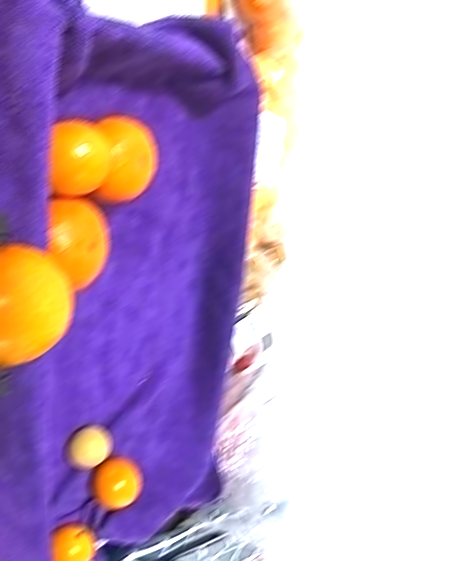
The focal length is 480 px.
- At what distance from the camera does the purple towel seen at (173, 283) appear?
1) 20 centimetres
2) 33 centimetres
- 2)
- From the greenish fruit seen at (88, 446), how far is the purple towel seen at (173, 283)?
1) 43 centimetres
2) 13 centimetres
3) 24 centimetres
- 2)
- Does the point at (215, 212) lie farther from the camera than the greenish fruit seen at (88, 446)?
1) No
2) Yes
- 2)
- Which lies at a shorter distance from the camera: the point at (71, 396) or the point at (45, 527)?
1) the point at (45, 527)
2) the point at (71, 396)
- 1)
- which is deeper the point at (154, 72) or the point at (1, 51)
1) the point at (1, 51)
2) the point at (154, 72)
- 2)
